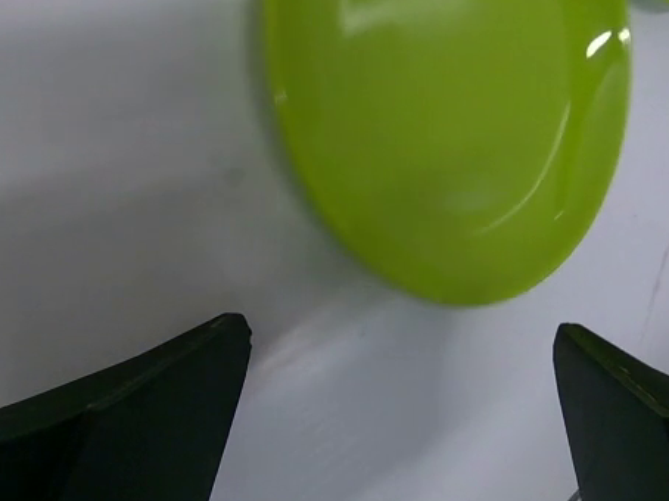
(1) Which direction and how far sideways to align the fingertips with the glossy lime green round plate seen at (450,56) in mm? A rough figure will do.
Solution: That's 15 mm to the right.
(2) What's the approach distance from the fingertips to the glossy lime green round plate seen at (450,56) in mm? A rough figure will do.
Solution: About 86 mm.
